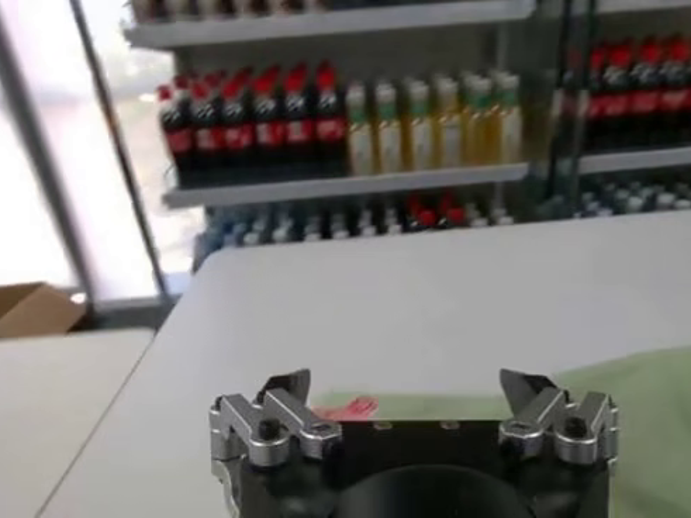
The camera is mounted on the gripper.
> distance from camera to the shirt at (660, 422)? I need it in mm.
299
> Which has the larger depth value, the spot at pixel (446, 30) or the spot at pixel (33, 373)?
spot at pixel (446, 30)
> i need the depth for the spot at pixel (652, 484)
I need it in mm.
260
